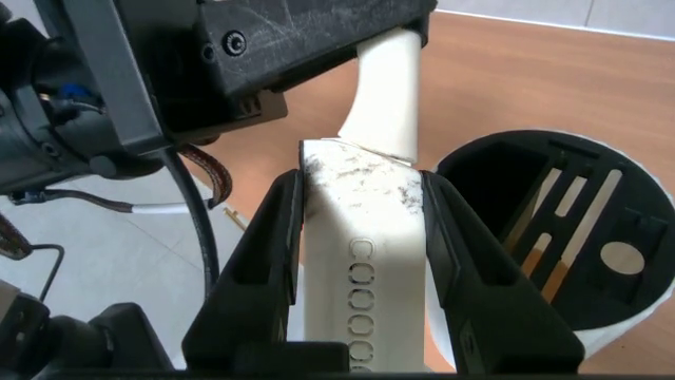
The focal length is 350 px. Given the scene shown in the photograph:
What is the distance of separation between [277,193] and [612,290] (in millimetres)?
194

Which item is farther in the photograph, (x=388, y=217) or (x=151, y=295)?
(x=151, y=295)

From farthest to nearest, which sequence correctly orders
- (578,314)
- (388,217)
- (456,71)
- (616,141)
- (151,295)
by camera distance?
(151,295), (456,71), (616,141), (578,314), (388,217)

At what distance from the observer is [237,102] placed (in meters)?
0.132

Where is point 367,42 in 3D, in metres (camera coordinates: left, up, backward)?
(-0.011, 0.052, -0.124)

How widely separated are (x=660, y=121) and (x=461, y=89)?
0.283 meters

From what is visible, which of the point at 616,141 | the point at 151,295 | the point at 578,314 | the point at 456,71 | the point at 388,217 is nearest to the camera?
the point at 388,217

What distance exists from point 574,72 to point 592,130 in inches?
5.42

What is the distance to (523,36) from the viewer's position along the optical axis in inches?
25.49

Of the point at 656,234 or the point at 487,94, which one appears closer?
the point at 656,234

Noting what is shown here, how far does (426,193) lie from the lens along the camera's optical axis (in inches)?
4.68

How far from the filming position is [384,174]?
0.124 metres

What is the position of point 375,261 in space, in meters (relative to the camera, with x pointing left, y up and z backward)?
(-0.014, -0.025, -0.119)

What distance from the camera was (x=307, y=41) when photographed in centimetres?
11.6

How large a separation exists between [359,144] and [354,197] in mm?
21

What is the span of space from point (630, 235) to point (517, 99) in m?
0.430

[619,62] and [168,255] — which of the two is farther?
[168,255]

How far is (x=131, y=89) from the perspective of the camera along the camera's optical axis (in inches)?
4.22

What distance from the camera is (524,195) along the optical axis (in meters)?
0.242

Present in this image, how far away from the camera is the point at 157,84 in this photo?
0.112m

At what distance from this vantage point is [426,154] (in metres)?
0.548

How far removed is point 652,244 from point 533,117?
1.297 ft

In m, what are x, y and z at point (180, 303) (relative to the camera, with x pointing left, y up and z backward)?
(0.530, -0.395, -1.170)
